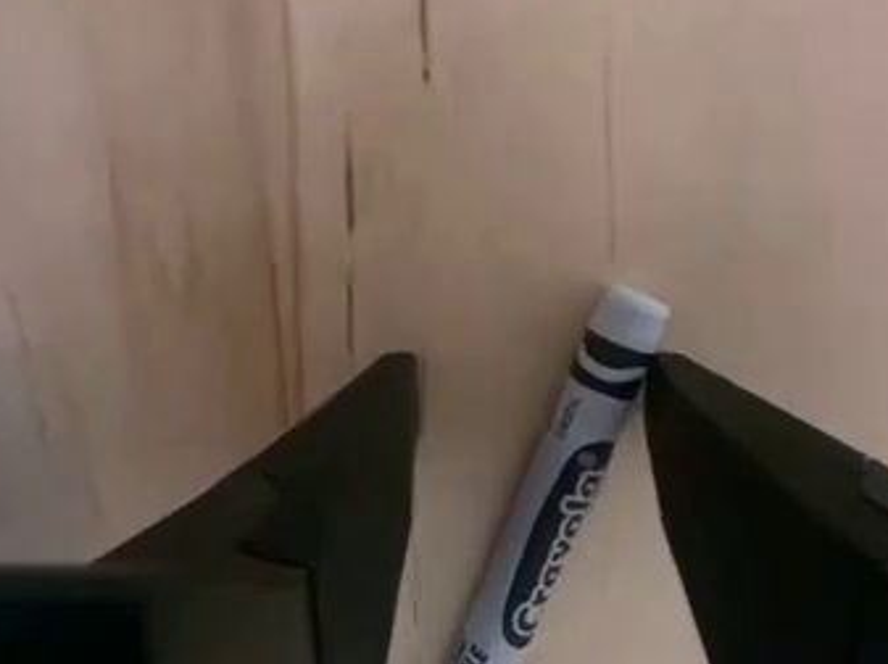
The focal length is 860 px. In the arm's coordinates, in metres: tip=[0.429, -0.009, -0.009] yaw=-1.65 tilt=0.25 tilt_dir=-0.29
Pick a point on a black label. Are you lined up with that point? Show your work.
Black label: pixel (565, 509)
Going straight down, the gripper lands at: (544, 381)
Gap right in the image ≈ 0.001 m
Gap up in the image ≈ -0.014 m
Image right, in the arm's axes = (cos(yaw), sin(yaw)) = (cos(-1.65), sin(-1.65)) = (-0.079, -0.997)
Image up, in the arm's axes = (-sin(yaw), cos(yaw)) = (0.997, -0.079)
Move = gap right * image right + gap up * image up = 0.001 * (-0.079, -0.997) + (-0.014) * (0.997, -0.079) = (-0.014, 0.000) m
Goal = tip + move = (0.429, -0.009) + (-0.014, 0.000) = (0.415, -0.009) m
Length of the move = sqrt((-0.014)^2 + 0.000^2) = 0.014 m
Lined up (within 0.02 m)? 0.014 < 0.02, so yes
